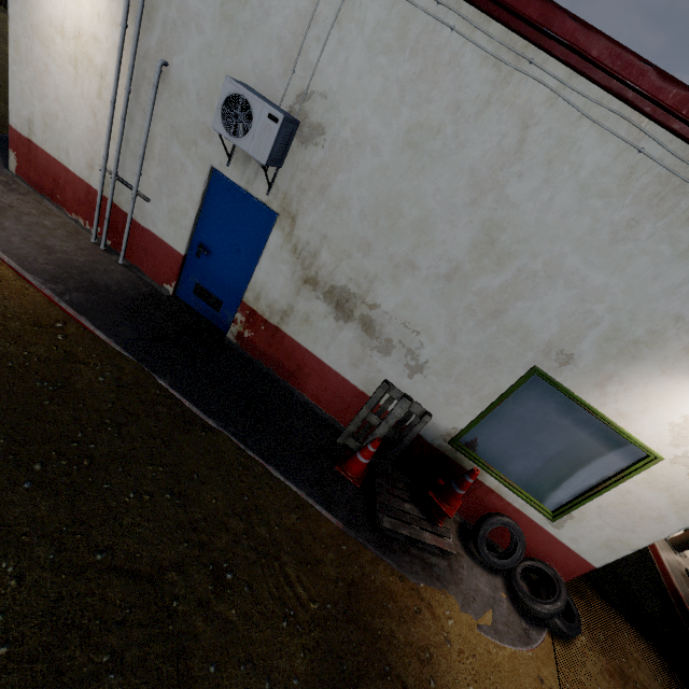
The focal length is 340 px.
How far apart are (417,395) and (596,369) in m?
2.05

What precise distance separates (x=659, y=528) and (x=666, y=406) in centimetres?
170

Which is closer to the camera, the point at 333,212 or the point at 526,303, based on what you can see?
the point at 526,303

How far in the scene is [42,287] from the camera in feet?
14.7

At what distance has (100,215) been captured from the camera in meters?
5.52

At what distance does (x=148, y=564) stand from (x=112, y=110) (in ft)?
17.9

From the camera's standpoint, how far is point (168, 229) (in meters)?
5.15

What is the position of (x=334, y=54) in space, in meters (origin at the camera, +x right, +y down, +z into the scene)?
(-0.11, -3.00, 3.56)

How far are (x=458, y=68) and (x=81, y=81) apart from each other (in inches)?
198

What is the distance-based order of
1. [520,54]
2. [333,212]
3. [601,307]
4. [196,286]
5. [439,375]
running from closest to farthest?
[520,54] < [601,307] < [333,212] < [439,375] < [196,286]

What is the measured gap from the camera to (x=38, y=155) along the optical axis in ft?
18.1

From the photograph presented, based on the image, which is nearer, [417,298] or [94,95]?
[417,298]

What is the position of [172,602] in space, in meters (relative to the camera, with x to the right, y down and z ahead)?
(-1.43, 2.14, 2.86)

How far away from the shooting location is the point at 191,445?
393 cm

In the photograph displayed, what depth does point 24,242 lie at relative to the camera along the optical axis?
4879 mm

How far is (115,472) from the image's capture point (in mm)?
3344

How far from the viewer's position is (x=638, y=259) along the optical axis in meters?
3.30

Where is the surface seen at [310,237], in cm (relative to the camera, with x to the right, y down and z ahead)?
(-43, -137, 440)

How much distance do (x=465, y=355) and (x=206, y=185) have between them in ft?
13.5

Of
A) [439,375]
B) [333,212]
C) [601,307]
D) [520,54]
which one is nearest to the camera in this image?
[520,54]

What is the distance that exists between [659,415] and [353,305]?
3.63 m

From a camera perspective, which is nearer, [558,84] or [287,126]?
[558,84]

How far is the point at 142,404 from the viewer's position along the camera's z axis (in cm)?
403
